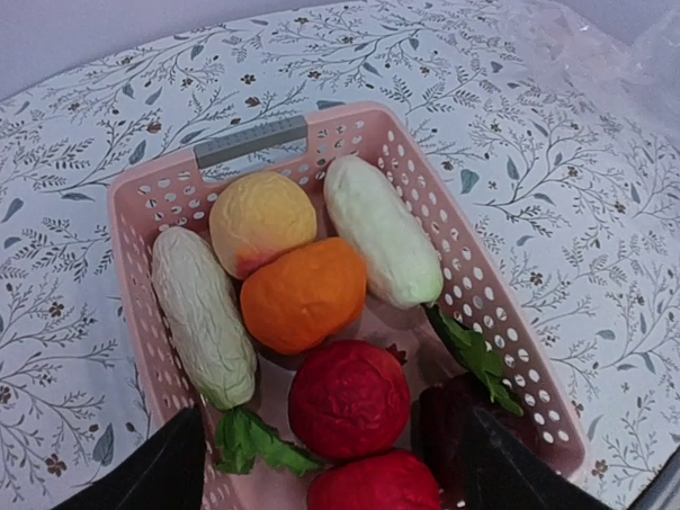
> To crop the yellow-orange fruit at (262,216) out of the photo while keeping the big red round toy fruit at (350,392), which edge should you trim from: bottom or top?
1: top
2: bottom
1
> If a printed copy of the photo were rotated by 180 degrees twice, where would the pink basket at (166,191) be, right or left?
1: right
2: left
2
